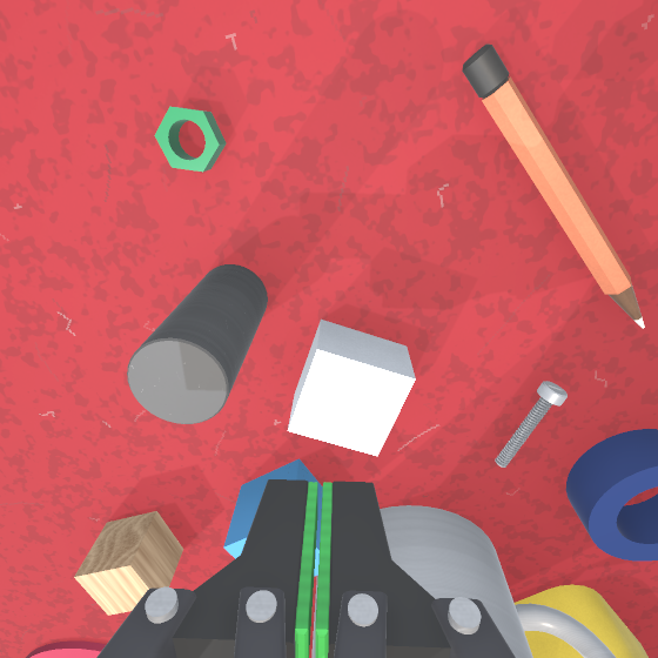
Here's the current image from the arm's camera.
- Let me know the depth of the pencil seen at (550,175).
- 12.2 centimetres.
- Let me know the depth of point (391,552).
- 17.3 centimetres.
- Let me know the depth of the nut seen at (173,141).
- 12.5 centimetres.
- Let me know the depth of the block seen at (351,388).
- 13.9 centimetres.
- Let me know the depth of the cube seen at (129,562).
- 17.7 centimetres.
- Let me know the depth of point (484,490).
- 18.7 centimetres.
